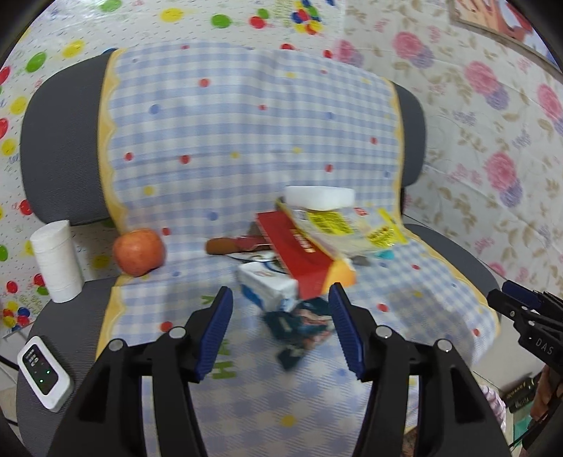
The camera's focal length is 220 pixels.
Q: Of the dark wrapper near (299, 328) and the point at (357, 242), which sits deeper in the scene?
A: The point at (357, 242).
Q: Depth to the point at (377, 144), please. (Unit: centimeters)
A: 41.1 cm.
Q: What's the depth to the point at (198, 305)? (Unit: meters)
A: 0.240 m.
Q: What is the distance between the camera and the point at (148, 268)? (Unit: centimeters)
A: 27.4 cm.
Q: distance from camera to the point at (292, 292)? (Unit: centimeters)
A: 21.5 cm.
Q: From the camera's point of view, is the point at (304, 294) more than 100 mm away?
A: Yes.
